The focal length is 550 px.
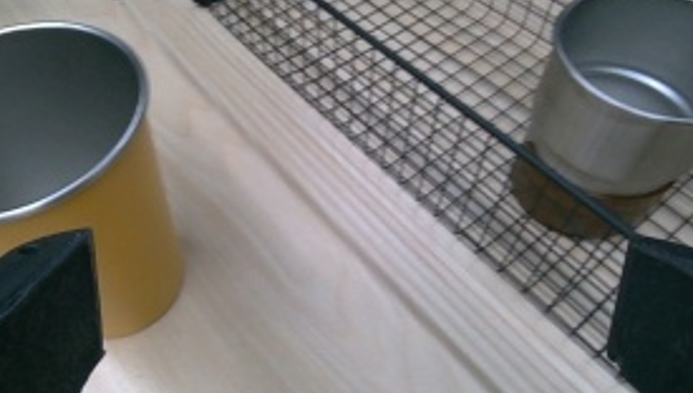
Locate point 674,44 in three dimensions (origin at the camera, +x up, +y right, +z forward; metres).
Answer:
(0.066, 0.142, 0.252)

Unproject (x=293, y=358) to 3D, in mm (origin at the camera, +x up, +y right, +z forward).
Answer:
(-70, -23, 231)

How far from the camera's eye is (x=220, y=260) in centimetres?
25.8

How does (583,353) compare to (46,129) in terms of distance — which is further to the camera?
(583,353)

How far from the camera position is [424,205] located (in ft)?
0.92

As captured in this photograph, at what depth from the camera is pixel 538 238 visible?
26.9 cm

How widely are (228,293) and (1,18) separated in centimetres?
27.5

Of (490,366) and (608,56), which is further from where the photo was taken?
(608,56)

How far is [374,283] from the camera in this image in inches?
10.01

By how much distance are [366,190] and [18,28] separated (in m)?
0.17

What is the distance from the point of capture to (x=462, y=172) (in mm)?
293

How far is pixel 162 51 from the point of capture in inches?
13.60

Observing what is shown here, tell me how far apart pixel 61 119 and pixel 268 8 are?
0.20 meters

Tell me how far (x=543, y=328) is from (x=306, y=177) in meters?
0.13

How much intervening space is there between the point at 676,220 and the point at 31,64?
29.4 centimetres

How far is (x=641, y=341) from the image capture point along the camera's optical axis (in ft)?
0.29

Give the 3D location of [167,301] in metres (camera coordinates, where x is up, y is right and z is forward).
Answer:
(-0.046, -0.080, 0.236)

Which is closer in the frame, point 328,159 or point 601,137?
point 601,137

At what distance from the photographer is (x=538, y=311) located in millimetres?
249

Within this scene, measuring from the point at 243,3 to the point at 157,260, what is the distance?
226 mm

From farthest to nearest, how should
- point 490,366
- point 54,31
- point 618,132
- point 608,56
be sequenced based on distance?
point 608,56 → point 490,366 → point 618,132 → point 54,31

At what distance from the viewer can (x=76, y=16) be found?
365 mm

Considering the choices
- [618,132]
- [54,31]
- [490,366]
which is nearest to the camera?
[54,31]
